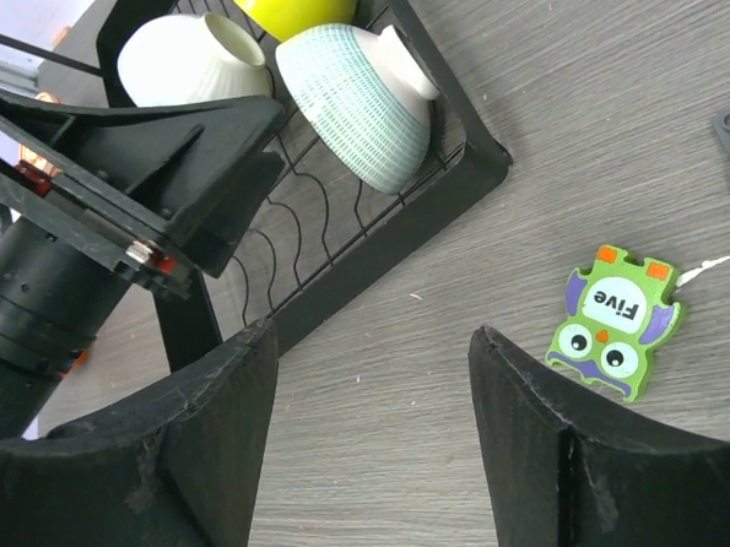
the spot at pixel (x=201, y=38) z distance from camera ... 37.6 cm
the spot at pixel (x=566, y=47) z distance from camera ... 30.5 cm
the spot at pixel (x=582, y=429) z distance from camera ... 7.4 cm
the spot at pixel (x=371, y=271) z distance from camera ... 34.1 cm
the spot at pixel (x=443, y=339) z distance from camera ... 34.2 cm
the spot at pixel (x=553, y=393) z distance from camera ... 9.3 cm
